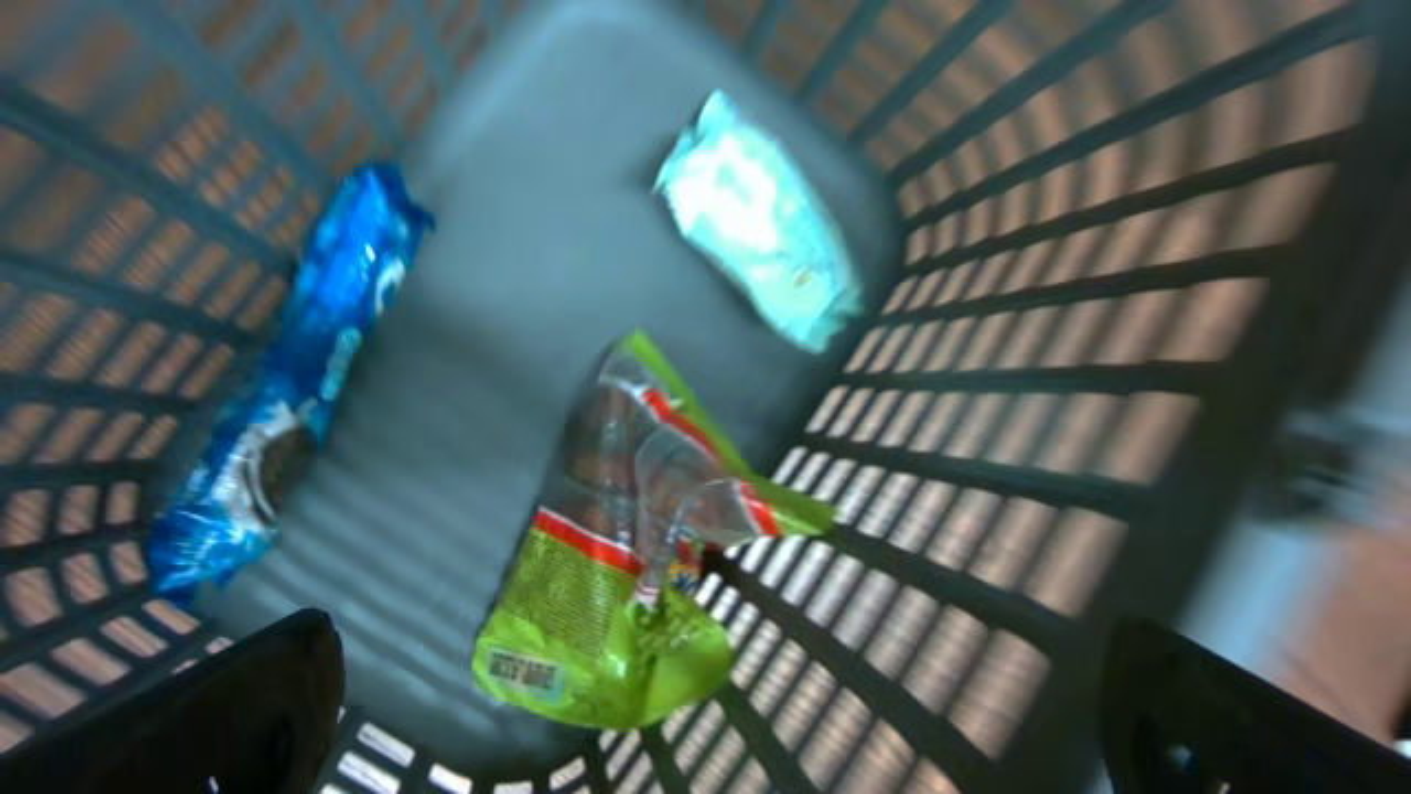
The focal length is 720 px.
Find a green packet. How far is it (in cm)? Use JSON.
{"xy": [605, 651], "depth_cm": 30.1}
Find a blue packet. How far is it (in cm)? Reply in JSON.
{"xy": [217, 528], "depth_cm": 27.4}
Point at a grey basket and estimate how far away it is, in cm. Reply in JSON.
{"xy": [1138, 153], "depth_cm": 25.3}
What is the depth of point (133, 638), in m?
0.258
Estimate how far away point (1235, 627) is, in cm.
14.7
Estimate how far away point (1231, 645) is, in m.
0.146
